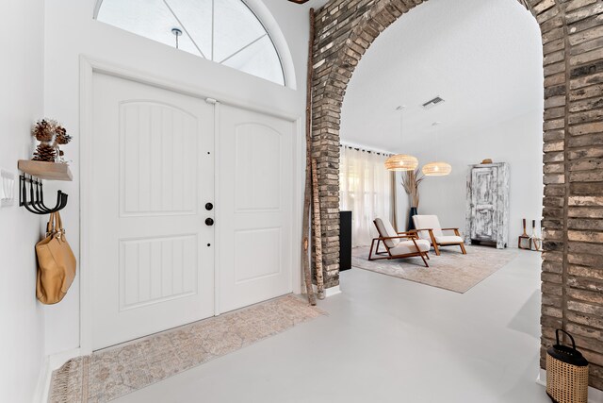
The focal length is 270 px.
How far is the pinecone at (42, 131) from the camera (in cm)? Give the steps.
Opposite edges: (31, 130), (55, 130)
Real span: about 12.1 cm
Apparent span = 55 - 31 = 24 px
Depth = focal length * real span / apparent span = 270 * 12.1 / 24 = 136.1 cm
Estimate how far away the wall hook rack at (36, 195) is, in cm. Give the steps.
Opposite edges: (18, 180), (67, 205)
Real span: about 27.2 cm
Apparent span = sqrt((67 - 18)^2 + (205 - 180)^2) = 55 px
Depth = focal length * real span / apparent span = 270 * 27.2 / 55 = 133.5 cm
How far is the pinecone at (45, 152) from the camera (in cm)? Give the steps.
Opposite edges: (33, 153), (56, 153)
Real span: about 11.7 cm
Apparent span = 56 - 33 = 23 px
Depth = focal length * real span / apparent span = 270 * 11.7 / 23 = 137.3 cm
